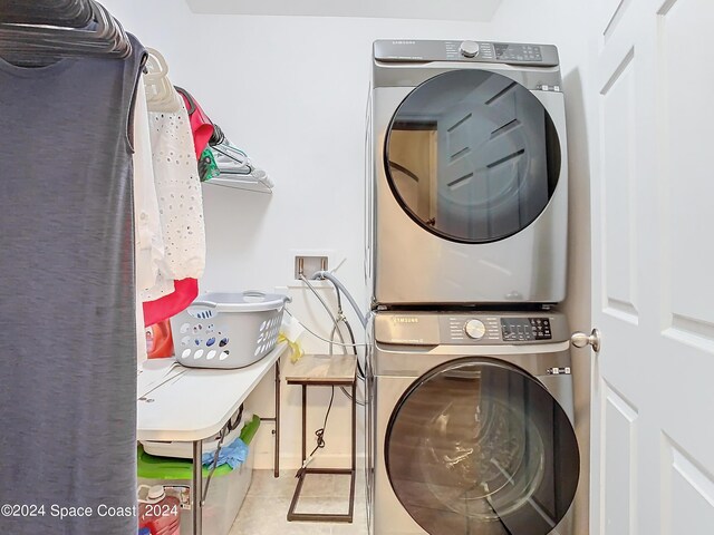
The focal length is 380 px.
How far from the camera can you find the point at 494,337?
1117mm

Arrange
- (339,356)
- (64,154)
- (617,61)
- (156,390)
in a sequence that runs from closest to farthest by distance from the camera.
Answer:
(64,154) → (617,61) → (156,390) → (339,356)

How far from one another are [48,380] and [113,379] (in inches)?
4.2

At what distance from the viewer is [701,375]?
56 cm

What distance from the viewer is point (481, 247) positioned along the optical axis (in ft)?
3.76

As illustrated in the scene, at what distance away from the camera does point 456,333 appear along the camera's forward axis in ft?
3.66

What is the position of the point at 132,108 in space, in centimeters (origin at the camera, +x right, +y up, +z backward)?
(-42, 30, -71)

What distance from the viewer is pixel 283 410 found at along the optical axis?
2.01m

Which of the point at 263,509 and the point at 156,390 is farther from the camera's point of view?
the point at 263,509

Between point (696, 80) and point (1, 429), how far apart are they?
1290 mm

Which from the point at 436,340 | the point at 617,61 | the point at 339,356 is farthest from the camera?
the point at 339,356

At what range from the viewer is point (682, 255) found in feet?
2.01

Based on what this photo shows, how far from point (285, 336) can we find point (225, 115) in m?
1.21

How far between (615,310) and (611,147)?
37cm

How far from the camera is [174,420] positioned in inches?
41.2

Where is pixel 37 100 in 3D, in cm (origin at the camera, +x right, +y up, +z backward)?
(-58, 30, -68)

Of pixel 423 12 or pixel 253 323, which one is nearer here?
pixel 253 323

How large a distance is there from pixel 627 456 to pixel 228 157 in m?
1.59

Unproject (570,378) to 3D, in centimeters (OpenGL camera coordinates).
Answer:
(65, -34, -114)

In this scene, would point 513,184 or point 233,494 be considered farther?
point 233,494

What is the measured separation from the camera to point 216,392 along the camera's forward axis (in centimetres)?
126

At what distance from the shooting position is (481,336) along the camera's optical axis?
111 cm

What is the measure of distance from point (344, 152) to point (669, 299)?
5.37 ft
